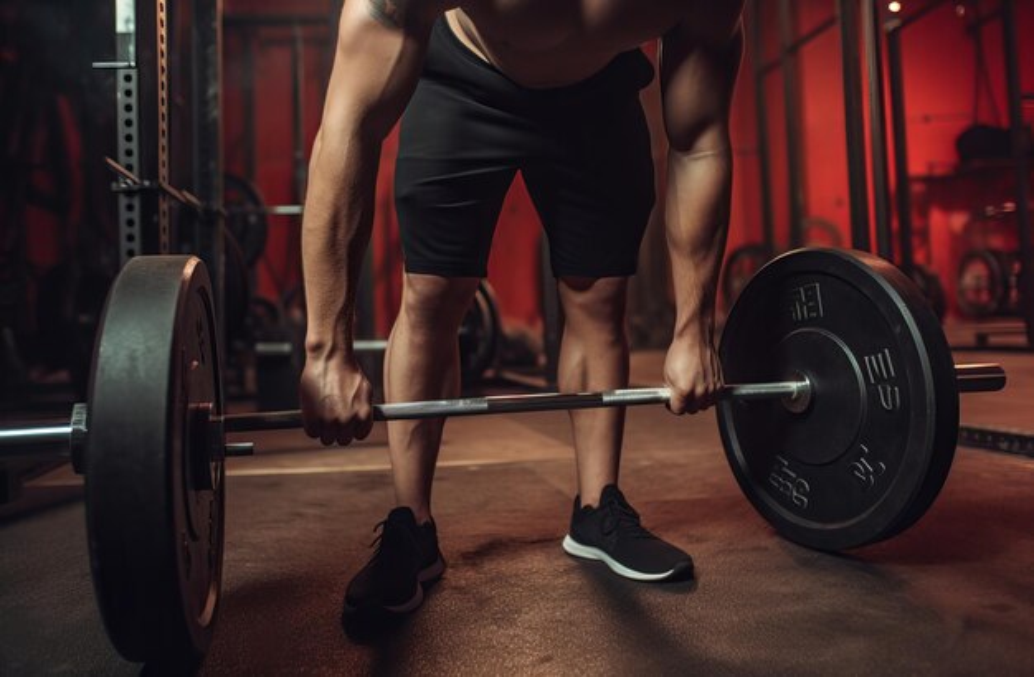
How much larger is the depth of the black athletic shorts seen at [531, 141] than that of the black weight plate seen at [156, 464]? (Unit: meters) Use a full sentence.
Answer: The depth gap between the black weight plate seen at [156, 464] and the farther black athletic shorts seen at [531, 141] is 0.45m.
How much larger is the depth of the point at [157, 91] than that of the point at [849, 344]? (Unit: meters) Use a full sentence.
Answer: The depth gap between the point at [849, 344] and the farther point at [157, 91] is 0.56m.
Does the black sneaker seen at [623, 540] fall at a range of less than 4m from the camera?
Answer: yes
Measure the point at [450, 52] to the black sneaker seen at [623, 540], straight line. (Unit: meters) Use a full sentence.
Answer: Measured point to point, the point at [450, 52] and the black sneaker seen at [623, 540] are 0.73m apart.
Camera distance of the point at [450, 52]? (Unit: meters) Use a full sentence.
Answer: Seen from the camera, the point at [450, 52] lies at a depth of 1.76m.
